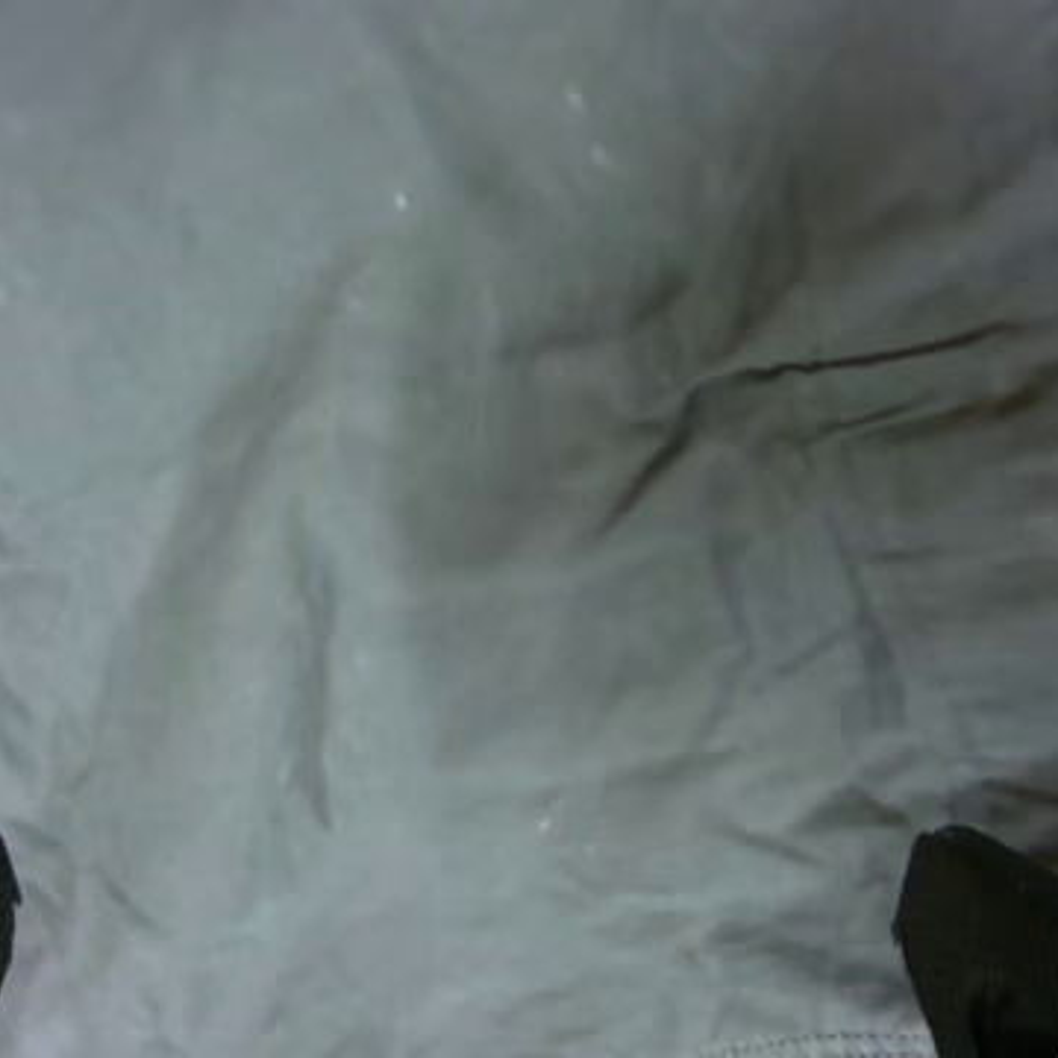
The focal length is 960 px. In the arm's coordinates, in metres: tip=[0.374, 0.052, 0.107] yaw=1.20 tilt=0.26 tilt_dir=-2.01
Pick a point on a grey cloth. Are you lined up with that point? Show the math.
Grey cloth: pixel (474, 471)
Going straight down, the gripper lands at: (601, 479)
Gap right in the image ≈ -0.026 m
Gap up in the image ≈ -0.002 m
Image right, in the arm's axes = (cos(yaw), sin(yaw)) = (cos(1.20), sin(1.20)) = (0.362, 0.932)
Image up, in the arm's axes = (-sin(yaw), cos(yaw)) = (-0.932, 0.362)
Move = gap right × image right + gap up × image up = -0.026 × (0.362, 0.932) + (-0.002) × (-0.932, 0.362) = (-0.008, -0.025) m
New position = tip + move = (0.374, 0.052) + (-0.008, -0.025) = (0.366, 0.027) m
Distance to move = √((-0.008)² + (-0.025)²) = 0.026 m
Lined up (within 0.02 m)? 0.026 ≥ 0.02, so no
